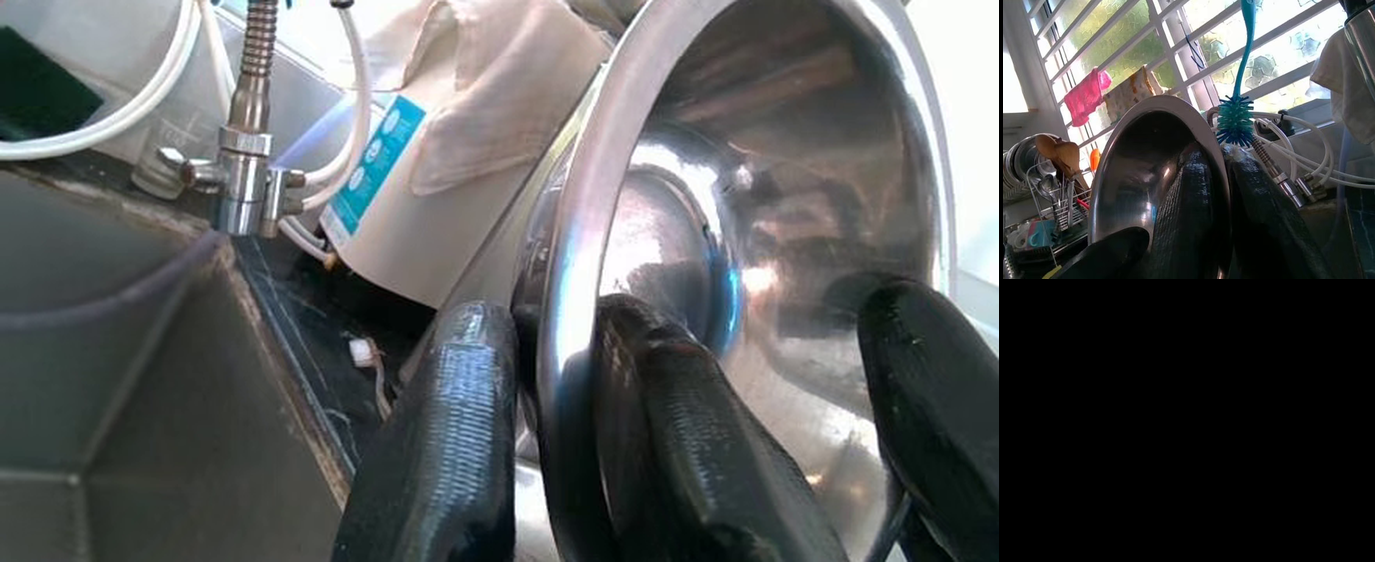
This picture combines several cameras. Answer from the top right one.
In this picture, how far from the camera is pixel (1043, 152)?
A: 3.147 m
B: 0.725 m
C: 1.511 m
B: 0.725 m

Please report the distance between the lens and the bowl @ (1137, 175).
A: 0.089 m
B: 0.329 m
C: 0.171 m
C: 0.171 m

Can you tell me which is farther away, pixel (1133, 196) or pixel (1180, 107)?
A: pixel (1180, 107)
B: pixel (1133, 196)
B: pixel (1133, 196)

